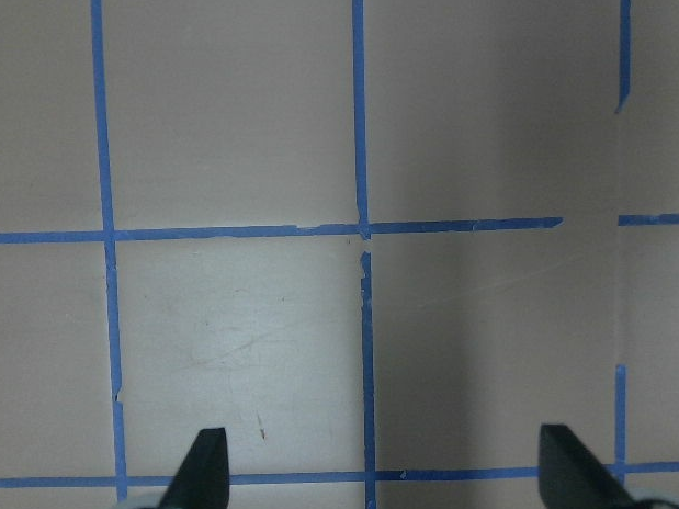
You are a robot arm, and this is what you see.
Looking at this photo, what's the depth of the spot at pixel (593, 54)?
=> 46.3 centimeters
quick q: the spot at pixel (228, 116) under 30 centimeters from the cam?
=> nope
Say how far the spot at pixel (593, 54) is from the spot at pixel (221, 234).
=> 38.1 centimeters
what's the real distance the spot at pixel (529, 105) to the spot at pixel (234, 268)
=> 31.2 centimeters
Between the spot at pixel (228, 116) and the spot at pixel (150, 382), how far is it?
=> 26.2 centimeters
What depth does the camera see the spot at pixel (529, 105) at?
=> 46.6 centimeters
